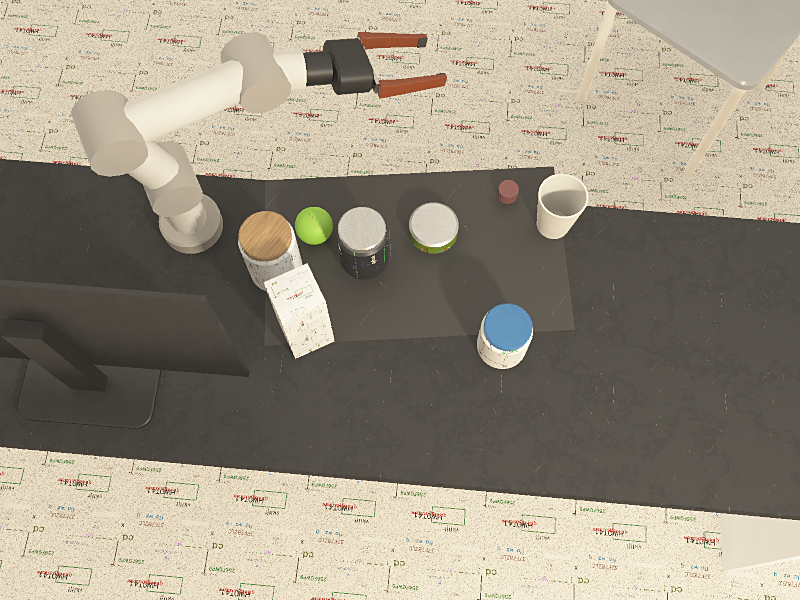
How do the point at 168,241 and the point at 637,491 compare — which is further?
the point at 168,241

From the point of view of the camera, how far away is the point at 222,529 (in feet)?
7.175

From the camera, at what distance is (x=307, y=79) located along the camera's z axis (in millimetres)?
1327

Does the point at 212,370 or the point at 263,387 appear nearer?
the point at 212,370

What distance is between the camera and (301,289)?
1301 millimetres

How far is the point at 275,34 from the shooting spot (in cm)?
271.2

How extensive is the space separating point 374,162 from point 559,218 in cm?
119.5

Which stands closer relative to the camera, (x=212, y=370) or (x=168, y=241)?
(x=212, y=370)

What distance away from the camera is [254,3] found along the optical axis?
2753mm

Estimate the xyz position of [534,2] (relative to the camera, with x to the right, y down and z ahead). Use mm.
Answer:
(419, -927, 2753)

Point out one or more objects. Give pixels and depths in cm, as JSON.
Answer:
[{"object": "can", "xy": [433, 227], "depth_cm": 150.6}, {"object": "monitor", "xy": [106, 337], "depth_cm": 123.6}]

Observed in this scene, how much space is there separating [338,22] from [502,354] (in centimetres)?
168.4

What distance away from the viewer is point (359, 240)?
1.401m

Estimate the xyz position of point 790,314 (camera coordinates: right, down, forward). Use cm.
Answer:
(65.7, 2.4, 148.6)

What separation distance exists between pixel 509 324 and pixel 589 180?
127.7 cm

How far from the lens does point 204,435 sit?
141.5 centimetres

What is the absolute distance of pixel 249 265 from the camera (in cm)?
141.2

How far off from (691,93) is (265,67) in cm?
174.6
